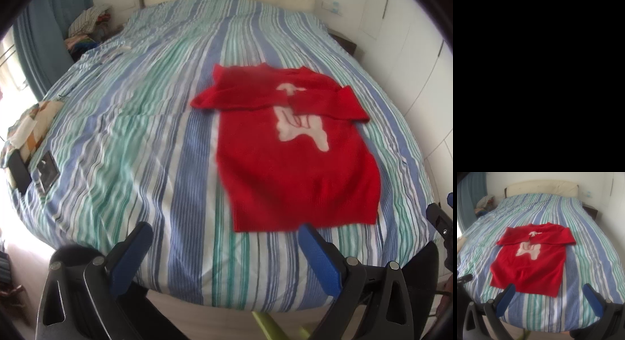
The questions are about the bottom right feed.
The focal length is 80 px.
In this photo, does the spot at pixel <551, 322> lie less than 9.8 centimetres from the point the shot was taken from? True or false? False.
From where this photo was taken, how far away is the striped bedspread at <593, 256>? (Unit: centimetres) 34.8 centimetres.
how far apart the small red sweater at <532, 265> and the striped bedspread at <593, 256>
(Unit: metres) 0.307 metres.
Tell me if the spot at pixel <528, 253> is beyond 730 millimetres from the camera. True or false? False.
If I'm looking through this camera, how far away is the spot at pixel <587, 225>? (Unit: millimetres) 536 millimetres.
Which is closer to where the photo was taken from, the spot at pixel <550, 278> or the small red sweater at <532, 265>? The spot at pixel <550, 278>.
